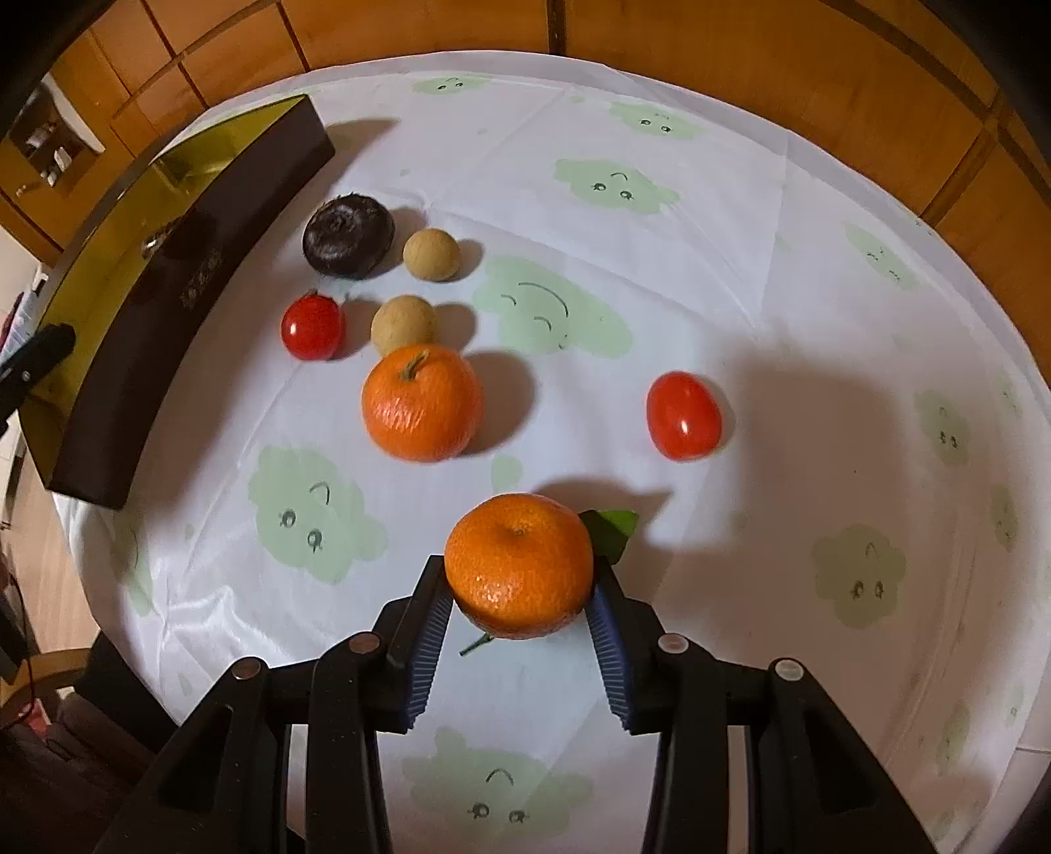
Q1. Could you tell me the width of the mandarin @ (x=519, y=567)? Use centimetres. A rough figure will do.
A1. roughly 4 cm

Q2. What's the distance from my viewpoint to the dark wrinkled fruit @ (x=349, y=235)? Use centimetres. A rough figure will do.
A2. roughly 15 cm

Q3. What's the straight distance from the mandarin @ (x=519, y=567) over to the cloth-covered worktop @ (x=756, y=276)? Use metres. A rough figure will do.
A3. roughly 0.18 m

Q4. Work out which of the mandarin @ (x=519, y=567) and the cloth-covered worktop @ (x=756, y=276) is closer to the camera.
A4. the mandarin

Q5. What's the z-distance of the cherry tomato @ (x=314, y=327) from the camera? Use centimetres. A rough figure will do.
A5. roughly 14 cm

